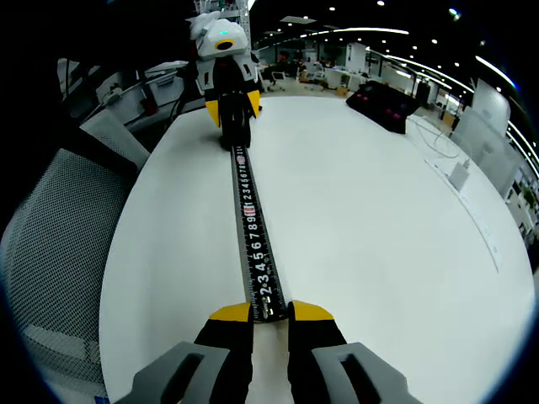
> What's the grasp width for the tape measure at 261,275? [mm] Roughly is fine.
approximately 26 millimeters
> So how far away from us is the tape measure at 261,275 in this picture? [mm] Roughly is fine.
approximately 134 millimeters
